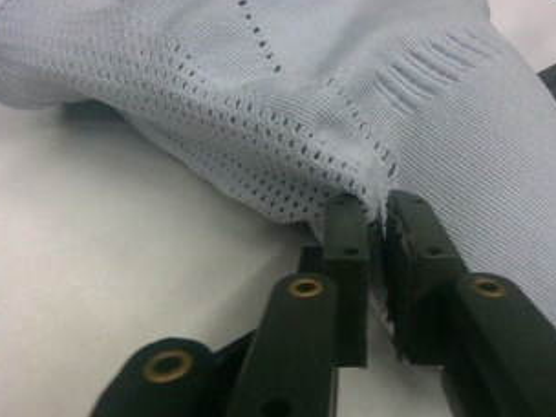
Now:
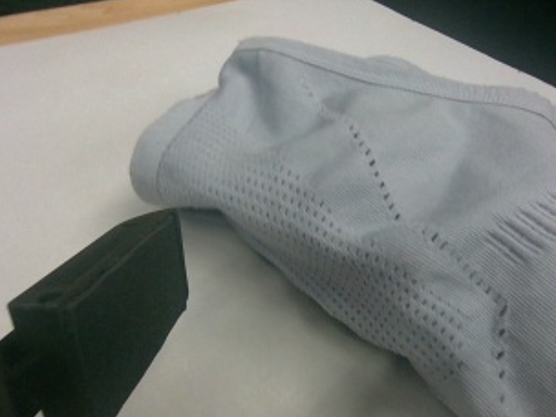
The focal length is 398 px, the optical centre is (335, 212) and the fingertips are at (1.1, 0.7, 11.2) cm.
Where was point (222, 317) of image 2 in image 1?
[121, 231]
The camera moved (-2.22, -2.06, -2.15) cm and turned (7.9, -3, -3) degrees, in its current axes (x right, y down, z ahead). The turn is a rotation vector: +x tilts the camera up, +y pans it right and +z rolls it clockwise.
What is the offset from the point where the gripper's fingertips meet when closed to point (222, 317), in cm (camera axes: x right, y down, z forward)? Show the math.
Same point in image 1: (121, 231)
Lens distortion: small
Without the rotation = (121, 231) rotated by (-7.9, 3, 3) degrees = (142, 275)
Disparity in x = 142 − 222 = -80 px
Pixels from centre = 142 − 335 = -193 px
Depth = (focal length × move right − pixels from centre × move ahead) / disparity = (398 × (-2.22) − (-193) × (-2.15)) / (-80) = (-883.56 − 414.95) / (-80) = -1298.51 / (-80) = 16.2 cm
Right of the camera = (x − centre x) × depth / focal length = (222 − 335) × 16.2 / 398 = -4.6 cm
Down from the camera = (y − centre y) × depth / focal length = (317 − 212) × 16.2 / 398 = 4.3 cm
Offset = (right, down, depth) − fingertips = (-4.6, 4.3, 16.2) − (1.1, 0.7, 11.2) = (-5.7, 3.6, 5.0) cm
Would closing now pinch that exact spot? no
